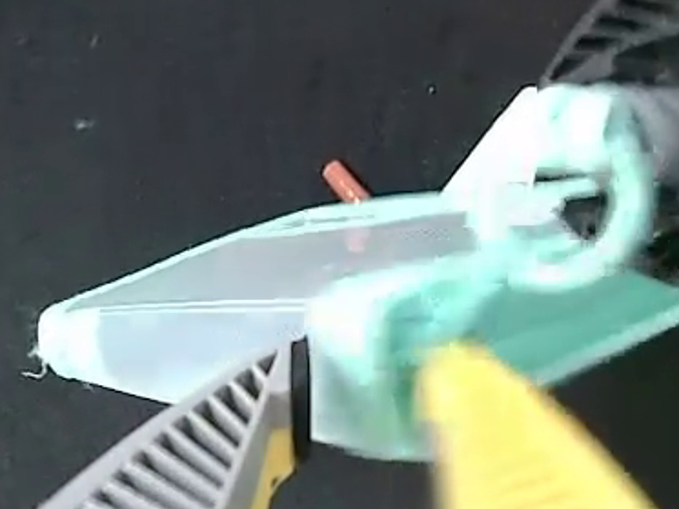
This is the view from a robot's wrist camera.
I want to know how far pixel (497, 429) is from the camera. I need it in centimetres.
11.2
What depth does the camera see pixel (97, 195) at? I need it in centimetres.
37.3
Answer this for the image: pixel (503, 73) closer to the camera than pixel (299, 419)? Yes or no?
no
